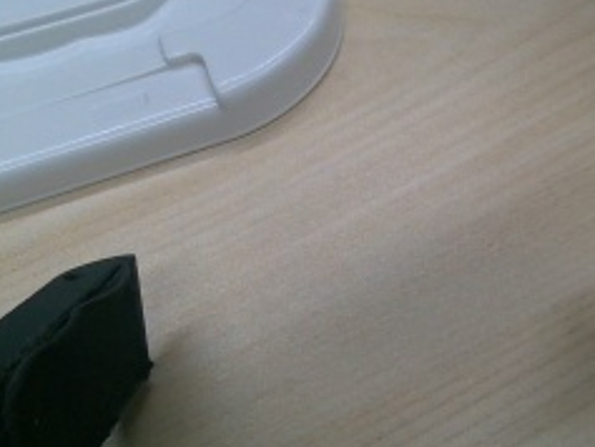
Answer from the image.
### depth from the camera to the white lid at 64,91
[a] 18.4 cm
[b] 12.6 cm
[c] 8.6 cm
[b] 12.6 cm

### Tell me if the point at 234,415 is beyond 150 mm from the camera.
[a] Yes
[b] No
[b] No

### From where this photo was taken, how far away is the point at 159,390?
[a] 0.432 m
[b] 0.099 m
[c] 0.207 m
[b] 0.099 m

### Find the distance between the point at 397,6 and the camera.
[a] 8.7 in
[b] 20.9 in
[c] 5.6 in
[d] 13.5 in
[c] 5.6 in

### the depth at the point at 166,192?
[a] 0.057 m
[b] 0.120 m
[b] 0.120 m

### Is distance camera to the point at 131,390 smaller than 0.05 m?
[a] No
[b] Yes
[a] No

